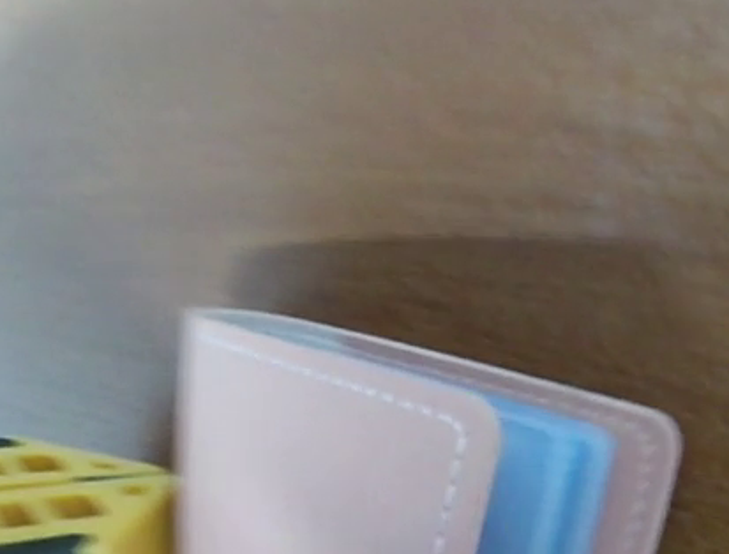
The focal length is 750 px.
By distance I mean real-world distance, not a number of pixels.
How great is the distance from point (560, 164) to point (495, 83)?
0.68 inches

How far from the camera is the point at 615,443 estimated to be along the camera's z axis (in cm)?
9.3

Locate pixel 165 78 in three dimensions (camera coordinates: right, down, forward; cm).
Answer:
(-4.3, -4.5, 15.4)

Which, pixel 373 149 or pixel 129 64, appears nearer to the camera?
pixel 373 149

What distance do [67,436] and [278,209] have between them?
0.085 metres

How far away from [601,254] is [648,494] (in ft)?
0.116

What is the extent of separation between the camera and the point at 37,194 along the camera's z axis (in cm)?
17.9

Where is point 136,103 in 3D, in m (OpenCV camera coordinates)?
(-0.050, -0.040, 0.159)

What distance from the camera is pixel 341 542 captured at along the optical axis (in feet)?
0.285

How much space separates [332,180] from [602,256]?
1.95 inches

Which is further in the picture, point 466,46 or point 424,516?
point 466,46

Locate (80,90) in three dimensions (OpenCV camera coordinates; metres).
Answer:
(-0.069, -0.048, 0.171)

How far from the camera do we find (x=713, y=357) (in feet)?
0.317

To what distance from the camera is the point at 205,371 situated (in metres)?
0.114

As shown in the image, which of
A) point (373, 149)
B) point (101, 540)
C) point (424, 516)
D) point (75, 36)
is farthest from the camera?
point (75, 36)

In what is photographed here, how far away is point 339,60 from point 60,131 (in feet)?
0.275

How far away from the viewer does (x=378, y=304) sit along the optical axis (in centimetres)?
12.6

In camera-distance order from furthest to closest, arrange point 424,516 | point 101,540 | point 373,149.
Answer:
point 373,149
point 101,540
point 424,516

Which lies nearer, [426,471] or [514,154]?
[426,471]

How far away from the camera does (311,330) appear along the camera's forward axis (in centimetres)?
12.8

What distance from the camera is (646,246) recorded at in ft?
0.335

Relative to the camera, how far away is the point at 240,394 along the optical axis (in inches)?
4.16

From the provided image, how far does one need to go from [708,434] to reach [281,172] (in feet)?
0.283
